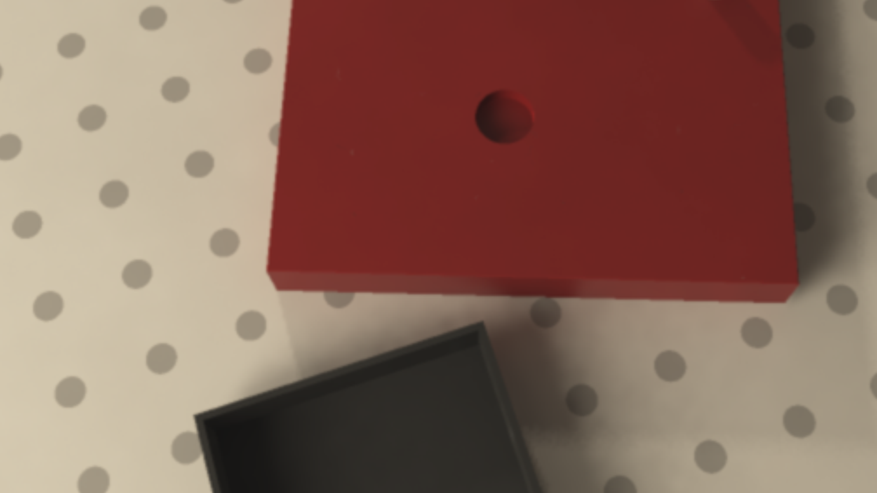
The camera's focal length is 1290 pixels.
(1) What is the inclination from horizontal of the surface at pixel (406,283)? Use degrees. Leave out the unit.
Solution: 89
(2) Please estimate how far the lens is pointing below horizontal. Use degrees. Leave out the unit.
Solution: 72
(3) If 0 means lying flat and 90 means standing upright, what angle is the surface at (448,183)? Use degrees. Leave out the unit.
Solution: 0
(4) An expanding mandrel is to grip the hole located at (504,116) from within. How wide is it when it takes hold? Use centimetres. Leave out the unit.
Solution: 2
